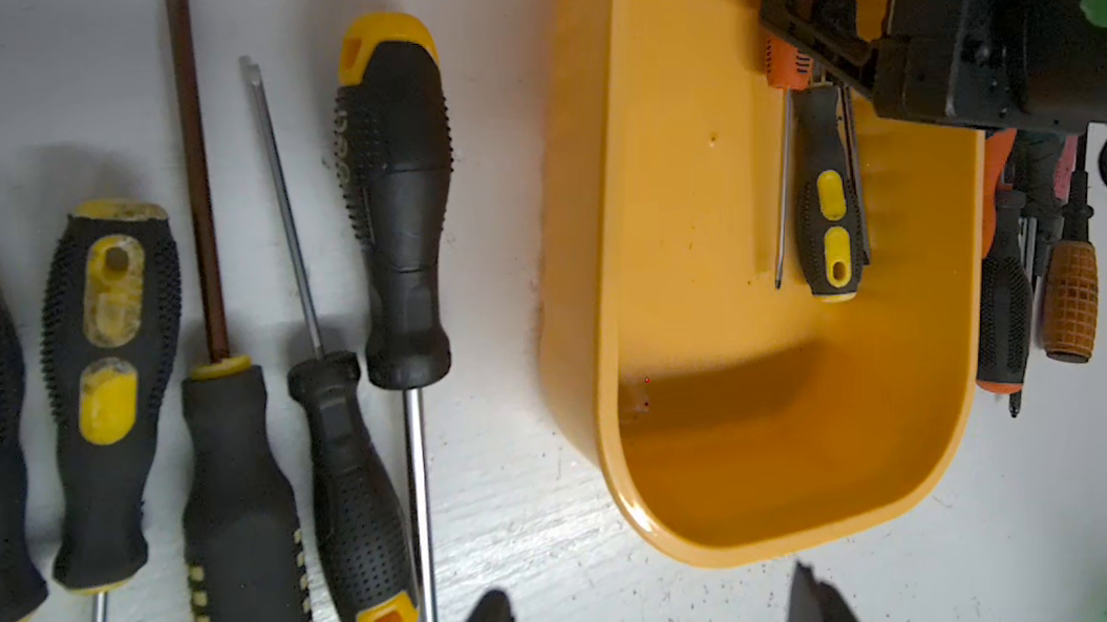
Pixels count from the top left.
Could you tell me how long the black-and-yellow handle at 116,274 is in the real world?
83 mm
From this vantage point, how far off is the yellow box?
287 mm
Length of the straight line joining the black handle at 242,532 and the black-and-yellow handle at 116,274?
63 mm
